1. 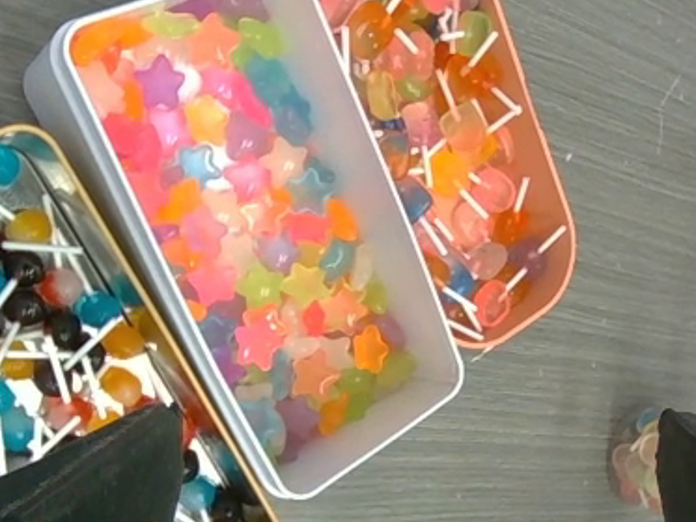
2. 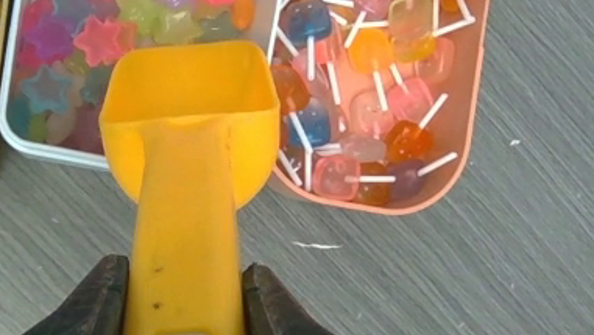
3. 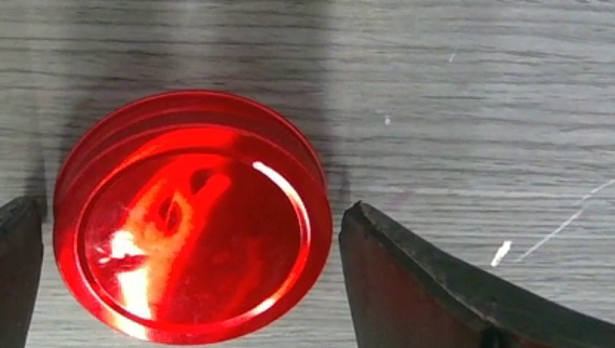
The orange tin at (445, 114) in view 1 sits 397 millimetres from the camera.
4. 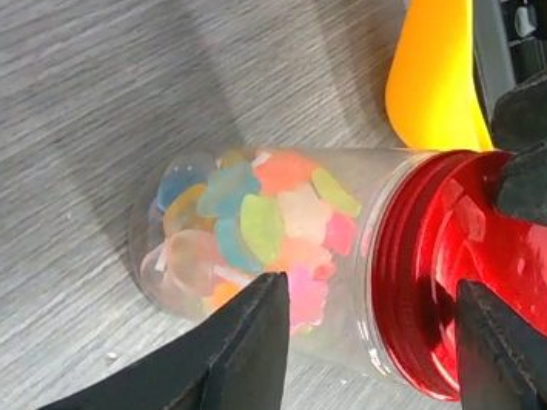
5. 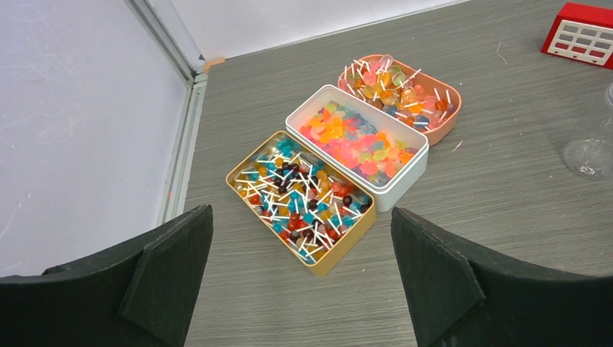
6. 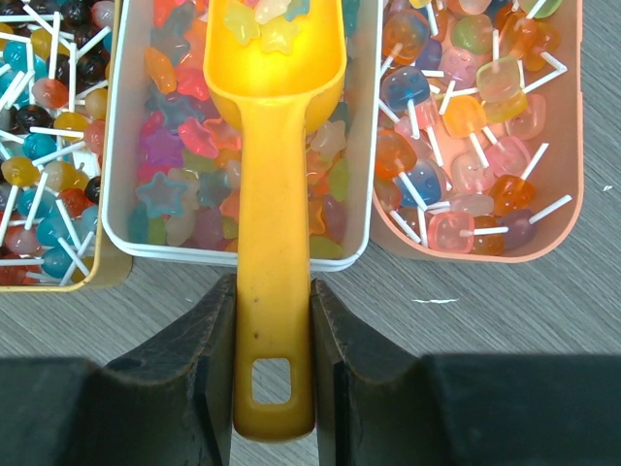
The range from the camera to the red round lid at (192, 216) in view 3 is 132 millimetres.
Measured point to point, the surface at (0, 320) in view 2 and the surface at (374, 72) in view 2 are 210 millimetres apart.
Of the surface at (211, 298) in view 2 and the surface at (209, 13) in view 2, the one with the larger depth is the surface at (209, 13) in view 2.
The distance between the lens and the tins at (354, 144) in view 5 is 460 millimetres.
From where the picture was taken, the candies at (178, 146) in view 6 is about 190 millimetres away.
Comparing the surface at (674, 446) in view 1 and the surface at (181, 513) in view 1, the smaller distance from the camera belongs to the surface at (674, 446) in view 1.
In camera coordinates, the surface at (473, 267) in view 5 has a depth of 78 millimetres.
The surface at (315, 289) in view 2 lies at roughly 338 millimetres from the camera.
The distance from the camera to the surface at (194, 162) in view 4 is 233 millimetres.
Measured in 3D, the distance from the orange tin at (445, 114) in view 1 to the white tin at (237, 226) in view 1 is 120 millimetres.
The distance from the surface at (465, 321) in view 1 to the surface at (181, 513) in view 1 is 155 millimetres.
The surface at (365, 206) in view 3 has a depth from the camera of 143 millimetres.
